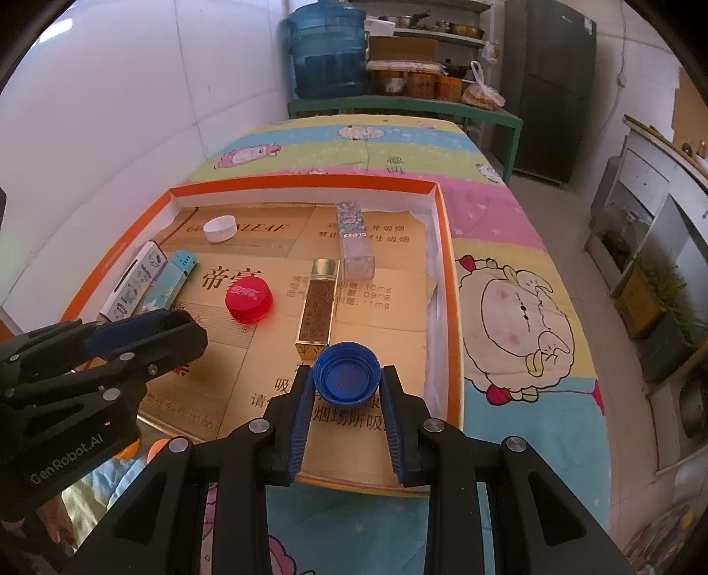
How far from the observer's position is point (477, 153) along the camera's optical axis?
371 mm

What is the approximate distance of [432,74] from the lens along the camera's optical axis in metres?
0.658

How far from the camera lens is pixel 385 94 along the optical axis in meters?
0.738

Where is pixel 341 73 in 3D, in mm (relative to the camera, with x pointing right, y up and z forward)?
(-25, 776, 683)

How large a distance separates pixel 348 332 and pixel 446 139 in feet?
1.459

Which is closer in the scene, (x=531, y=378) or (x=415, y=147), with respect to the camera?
(x=531, y=378)

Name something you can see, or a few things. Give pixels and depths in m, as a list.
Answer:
- blue cap (347, 380): 0.124 m

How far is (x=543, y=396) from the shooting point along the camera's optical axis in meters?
0.125

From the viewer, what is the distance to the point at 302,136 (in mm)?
439

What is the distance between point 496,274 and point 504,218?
0.094 metres

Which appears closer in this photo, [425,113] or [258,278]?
[258,278]

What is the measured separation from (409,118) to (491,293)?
54.6 cm

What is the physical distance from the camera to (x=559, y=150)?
1.279m

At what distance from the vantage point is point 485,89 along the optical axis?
2.059 feet

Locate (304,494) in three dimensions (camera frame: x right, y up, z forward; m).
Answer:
(-0.021, -0.089, 0.103)

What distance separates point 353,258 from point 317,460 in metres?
0.116

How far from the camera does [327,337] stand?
136 millimetres

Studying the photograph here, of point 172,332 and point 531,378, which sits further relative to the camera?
point 531,378
